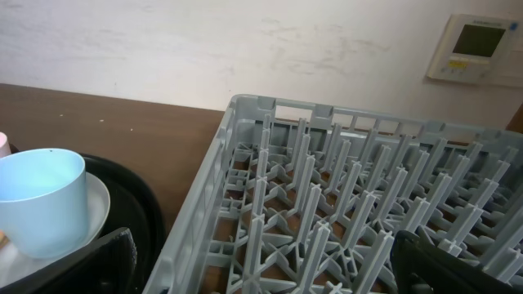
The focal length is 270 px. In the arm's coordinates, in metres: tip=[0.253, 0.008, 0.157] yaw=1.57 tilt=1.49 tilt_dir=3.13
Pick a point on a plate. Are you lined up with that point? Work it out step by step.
Plate: at (19, 265)
Spot straight below the gripper: below the image
Gap right in the image ≈ -0.204 m
Gap up in the image ≈ 0.092 m
Image right, in the arm's axes = (cos(yaw), sin(yaw)) = (cos(1.57), sin(1.57)) = (0.001, 1.000)
Image up, in the arm's axes = (-sin(yaw), cos(yaw)) = (-1.000, 0.001)
Move = gap right × image right + gap up × image up = -0.204 × (0.001, 1.000) + 0.092 × (-1.000, 0.001) = (-0.092, -0.204) m
Goal = tip + move = (0.253, 0.008) + (-0.092, -0.204) = (0.161, -0.196) m
Length of the move = √((-0.092)² + (-0.204)²) = 0.224 m
Lined up (within 0.02 m)? 0.224 ≥ 0.02, so no
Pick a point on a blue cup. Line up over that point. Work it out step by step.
Blue cup: at (44, 219)
Spot straight below the gripper: below the image
Gap right in the image ≈ -0.164 m
Gap up in the image ≈ 0.091 m
Image right, in the arm's axes = (cos(yaw), sin(yaw)) = (cos(1.57), sin(1.57)) = (0.001, 1.000)
Image up, in the arm's axes = (-sin(yaw), cos(yaw)) = (-1.000, 0.001)
Move = gap right × image right + gap up × image up = -0.164 × (0.001, 1.000) + 0.091 × (-1.000, 0.001) = (-0.091, -0.164) m
Goal = tip + move = (0.253, 0.008) + (-0.091, -0.164) = (0.162, -0.156) m
Length of the move = √((-0.091)² + (-0.164)²) = 0.188 m
Already lined up (within 0.02 m)? 0.188 ≥ 0.02, so no
